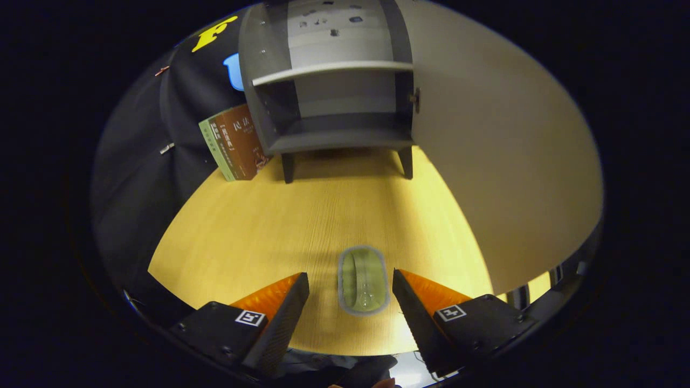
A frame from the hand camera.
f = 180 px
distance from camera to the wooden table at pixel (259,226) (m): 0.368
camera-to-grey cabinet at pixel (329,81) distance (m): 0.469
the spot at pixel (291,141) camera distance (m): 0.405
